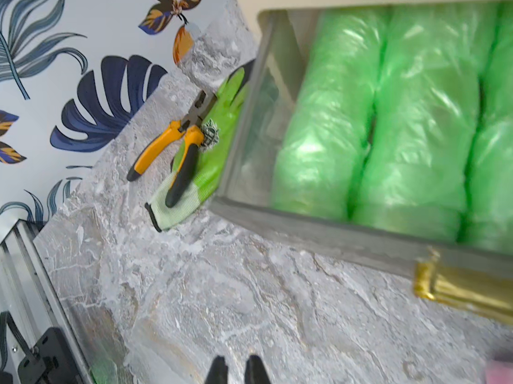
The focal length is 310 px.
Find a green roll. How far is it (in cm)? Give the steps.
Pixel: (324, 150)
Edge pixels: (297, 99), (371, 119)
Apparent size = √((371 - 297)² + (119 - 99)²) = 77 px
Real size ≈ 3.3 cm
Depth = focal length · real size / apparent size = 310 · 3.3 / 77 = 13.3 cm
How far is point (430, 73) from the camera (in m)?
0.111
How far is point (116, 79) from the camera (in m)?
0.505
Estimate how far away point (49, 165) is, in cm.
49.9
